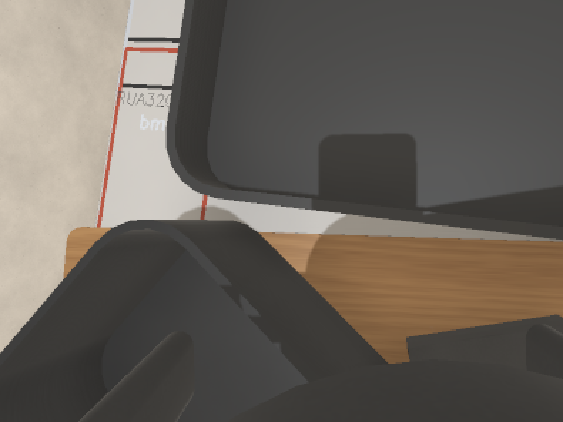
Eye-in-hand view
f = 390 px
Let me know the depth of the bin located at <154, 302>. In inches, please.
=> Its depth is about 10.6 in.
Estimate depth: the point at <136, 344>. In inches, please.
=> 10.7 in.
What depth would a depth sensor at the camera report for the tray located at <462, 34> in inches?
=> Maybe 8.5 in.
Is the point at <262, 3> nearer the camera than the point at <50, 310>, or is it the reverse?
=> I'd say the point at <50, 310>.
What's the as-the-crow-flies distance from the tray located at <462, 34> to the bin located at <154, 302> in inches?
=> About 10.2 in, straight-line.
